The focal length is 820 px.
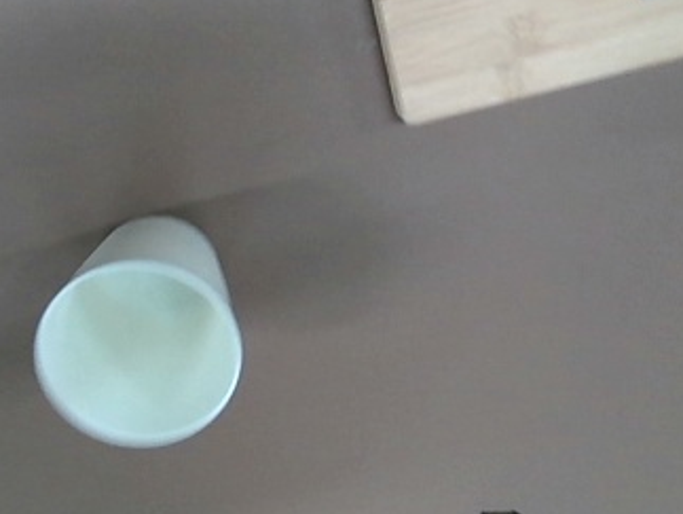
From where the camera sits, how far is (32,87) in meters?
0.34

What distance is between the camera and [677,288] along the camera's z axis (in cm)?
41.5

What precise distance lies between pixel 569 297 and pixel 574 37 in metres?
0.13

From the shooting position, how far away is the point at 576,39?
1.146 feet

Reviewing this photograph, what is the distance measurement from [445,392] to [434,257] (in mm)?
74

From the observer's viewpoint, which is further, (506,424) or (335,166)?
(506,424)

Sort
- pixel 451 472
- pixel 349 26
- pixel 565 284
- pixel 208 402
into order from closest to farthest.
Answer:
1. pixel 208 402
2. pixel 349 26
3. pixel 565 284
4. pixel 451 472

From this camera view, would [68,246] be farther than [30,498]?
No

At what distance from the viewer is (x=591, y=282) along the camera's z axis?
1.337 ft

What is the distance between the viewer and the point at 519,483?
447mm

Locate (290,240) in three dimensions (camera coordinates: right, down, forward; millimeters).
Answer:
(-24, -8, 381)

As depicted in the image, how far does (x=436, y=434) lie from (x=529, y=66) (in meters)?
0.19

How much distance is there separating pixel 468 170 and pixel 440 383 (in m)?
0.11

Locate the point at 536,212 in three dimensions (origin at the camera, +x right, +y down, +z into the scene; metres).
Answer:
(0.091, -0.021, 0.390)

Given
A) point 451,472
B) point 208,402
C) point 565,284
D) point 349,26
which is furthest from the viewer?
point 451,472

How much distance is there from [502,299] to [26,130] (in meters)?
0.23

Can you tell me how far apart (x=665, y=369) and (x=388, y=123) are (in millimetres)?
198

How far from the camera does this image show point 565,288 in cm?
40.7

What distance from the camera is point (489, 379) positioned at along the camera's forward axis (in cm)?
42.1

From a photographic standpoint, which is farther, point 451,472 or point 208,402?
point 451,472

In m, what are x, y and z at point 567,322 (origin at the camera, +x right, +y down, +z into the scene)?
(0.112, 0.032, 0.414)

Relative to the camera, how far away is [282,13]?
0.34 metres

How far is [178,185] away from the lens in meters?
0.36
